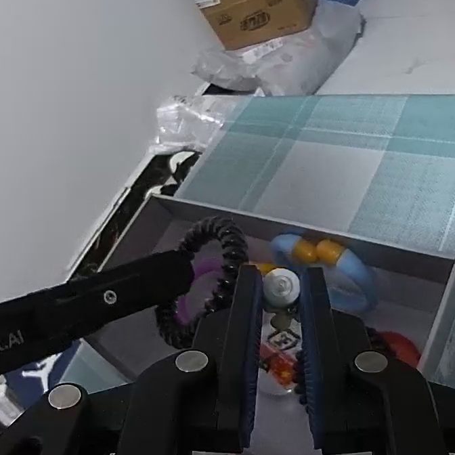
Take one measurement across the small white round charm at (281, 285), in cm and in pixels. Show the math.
True size ≈ 1.2 cm
Edge pixels: (281, 267), (281, 309)
Size in the image = 309 - 267 = 42 px
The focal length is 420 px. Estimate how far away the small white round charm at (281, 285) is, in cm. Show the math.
Distance = focal length · true size / size in the image = 420 · 1.2 / 42 = 12.0 cm
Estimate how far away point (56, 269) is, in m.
0.926
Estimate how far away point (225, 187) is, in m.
0.315
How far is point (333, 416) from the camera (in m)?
0.068
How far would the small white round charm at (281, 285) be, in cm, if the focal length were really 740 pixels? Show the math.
Distance = focal length · true size / size in the image = 740 · 1.2 / 42 = 21.1 cm
